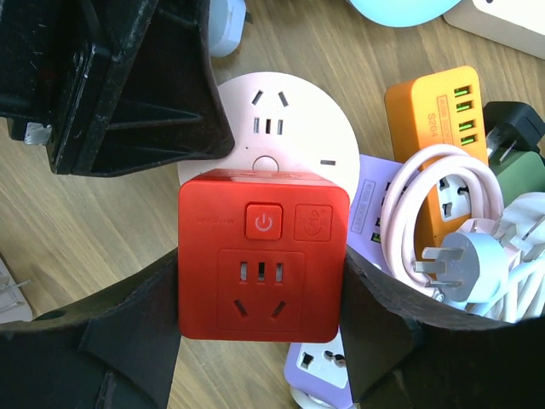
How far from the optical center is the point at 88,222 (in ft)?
0.681

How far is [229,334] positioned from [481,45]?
0.264 metres

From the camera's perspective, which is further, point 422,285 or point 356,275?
point 422,285

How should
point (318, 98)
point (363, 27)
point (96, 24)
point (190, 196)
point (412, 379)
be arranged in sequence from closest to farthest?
point (412, 379)
point (96, 24)
point (190, 196)
point (318, 98)
point (363, 27)

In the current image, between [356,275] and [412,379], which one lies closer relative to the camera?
[412,379]

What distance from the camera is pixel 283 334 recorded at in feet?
0.389

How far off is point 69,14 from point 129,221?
136 millimetres

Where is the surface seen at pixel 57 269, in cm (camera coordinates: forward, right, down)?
(20.8, -13.6, 3.9)

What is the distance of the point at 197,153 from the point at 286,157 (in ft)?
0.156

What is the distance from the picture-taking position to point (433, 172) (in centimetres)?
17.9

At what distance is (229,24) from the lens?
0.166 metres

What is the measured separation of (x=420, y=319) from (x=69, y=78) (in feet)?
0.367

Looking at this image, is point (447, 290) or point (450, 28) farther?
point (450, 28)

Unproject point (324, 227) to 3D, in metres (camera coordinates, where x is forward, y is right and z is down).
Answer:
(0.116, 0.017, 0.007)

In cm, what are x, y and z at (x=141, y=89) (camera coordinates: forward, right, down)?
(11.6, -4.6, -4.1)

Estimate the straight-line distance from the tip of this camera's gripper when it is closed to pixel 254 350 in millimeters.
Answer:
133

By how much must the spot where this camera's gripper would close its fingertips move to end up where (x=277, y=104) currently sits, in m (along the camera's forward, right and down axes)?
(0.031, 0.007, -0.074)

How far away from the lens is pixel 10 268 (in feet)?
0.664

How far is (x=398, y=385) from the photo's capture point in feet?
0.224

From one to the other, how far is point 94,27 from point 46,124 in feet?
0.113

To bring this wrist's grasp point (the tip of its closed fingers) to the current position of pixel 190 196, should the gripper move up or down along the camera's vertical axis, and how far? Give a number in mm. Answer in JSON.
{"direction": "up", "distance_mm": 23}

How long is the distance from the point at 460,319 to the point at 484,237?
12.6 cm

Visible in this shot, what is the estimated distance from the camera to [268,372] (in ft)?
0.837

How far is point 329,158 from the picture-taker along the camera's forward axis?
7.08 inches

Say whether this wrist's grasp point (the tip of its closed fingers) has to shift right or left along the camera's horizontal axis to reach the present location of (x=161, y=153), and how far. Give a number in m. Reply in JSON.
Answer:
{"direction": "left", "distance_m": 0.043}

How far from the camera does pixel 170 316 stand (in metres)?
0.119

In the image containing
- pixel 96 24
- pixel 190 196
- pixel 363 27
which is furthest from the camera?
pixel 363 27
